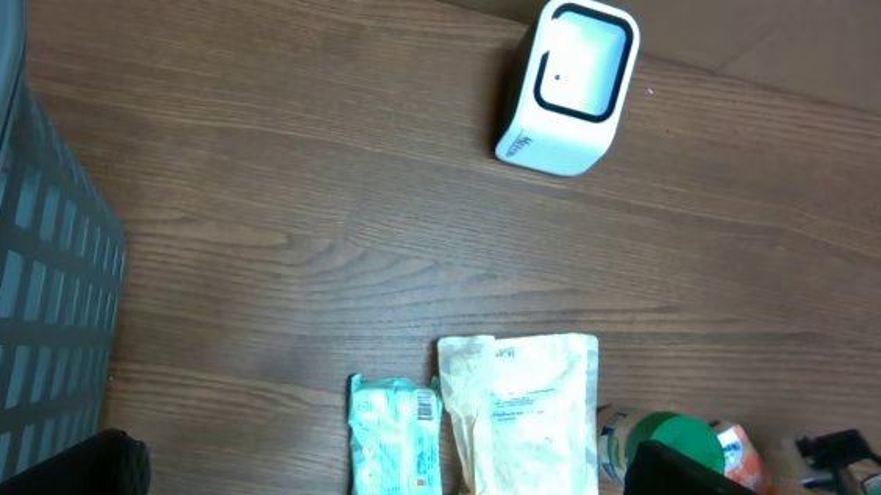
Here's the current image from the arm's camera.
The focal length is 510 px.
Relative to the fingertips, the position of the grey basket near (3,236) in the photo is higher.
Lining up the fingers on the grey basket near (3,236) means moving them 5.4 inches left and 0.3 inches up.
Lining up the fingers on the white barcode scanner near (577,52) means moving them 6.2 inches right and 2.3 inches up.
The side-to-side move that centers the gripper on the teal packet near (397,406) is 0.4 inches right.
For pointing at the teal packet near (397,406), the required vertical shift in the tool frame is down.
